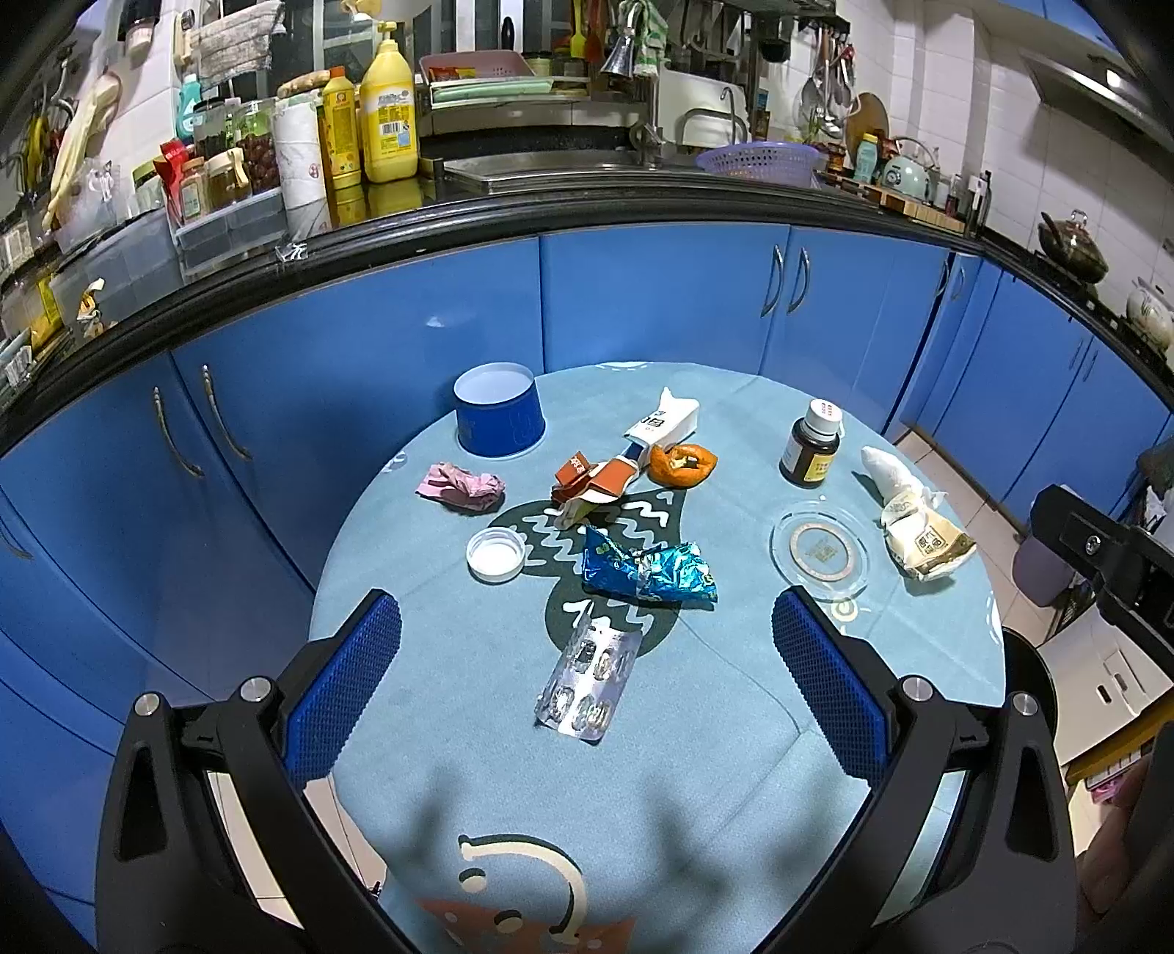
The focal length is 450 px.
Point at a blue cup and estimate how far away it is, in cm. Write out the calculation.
Pixel: (500, 409)
Opposite edges: (456, 414), (540, 405)
Span in pixels = √((540 - 456)² + (414 - 405)²) = 84 px
Real span ≈ 7.2 cm
Depth = focal length · real span / span in pixels = 450 · 7.2 / 84 = 38.6 cm
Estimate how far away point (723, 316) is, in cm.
57.1
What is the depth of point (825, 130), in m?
0.895
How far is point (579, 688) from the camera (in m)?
0.239
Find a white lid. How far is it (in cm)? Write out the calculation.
Pixel: (497, 555)
Opposite edges: (465, 555), (524, 555)
Span in pixels = 524 - 465 = 59 px
Real span ≈ 4.2 cm
Depth = focal length · real span / span in pixels = 450 · 4.2 / 59 = 32.0 cm
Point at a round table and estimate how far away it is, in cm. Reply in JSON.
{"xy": [720, 734], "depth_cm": 21.7}
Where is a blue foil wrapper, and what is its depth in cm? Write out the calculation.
Pixel: (648, 574)
Opposite edges: (581, 559), (715, 581)
Span in pixels = √((715 - 581)² + (581 - 559)²) = 136 px
Real span ≈ 8.8 cm
Depth = focal length · real span / span in pixels = 450 · 8.8 / 136 = 29.1 cm
